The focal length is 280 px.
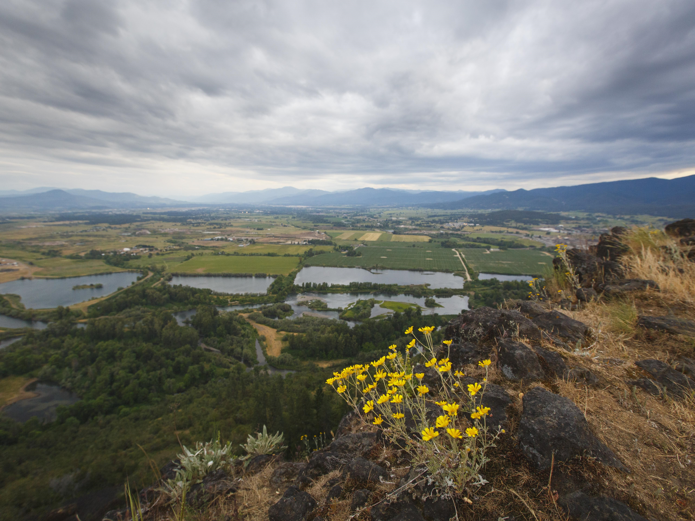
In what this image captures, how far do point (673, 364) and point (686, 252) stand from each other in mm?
4392

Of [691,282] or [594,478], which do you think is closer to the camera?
[594,478]

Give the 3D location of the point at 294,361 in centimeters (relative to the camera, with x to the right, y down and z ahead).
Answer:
(-784, 1462, 3977)

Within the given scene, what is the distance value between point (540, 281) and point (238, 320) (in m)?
49.4

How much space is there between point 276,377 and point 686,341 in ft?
107

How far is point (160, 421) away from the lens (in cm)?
2788

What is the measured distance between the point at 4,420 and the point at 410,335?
42864 mm

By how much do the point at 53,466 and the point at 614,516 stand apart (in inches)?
1352

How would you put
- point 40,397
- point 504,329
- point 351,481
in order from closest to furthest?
1. point 351,481
2. point 504,329
3. point 40,397

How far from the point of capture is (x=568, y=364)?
4.66m

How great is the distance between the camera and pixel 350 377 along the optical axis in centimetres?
684

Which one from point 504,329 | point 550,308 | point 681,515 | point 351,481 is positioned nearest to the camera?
point 681,515

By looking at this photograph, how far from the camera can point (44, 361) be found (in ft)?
120

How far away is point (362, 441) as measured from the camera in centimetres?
466

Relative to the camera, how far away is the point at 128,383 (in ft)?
112

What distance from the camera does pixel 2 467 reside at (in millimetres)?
20895

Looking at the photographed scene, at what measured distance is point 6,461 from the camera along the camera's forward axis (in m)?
21.6

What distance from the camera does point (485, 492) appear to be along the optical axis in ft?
9.07

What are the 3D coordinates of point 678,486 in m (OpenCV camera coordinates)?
(2.85, 1.97, 2.61)

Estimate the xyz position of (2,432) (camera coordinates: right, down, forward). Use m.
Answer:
(-33.20, 16.61, 24.85)

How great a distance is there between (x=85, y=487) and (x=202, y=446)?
20.5m

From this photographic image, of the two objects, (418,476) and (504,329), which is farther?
(504,329)

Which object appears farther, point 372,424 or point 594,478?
point 372,424
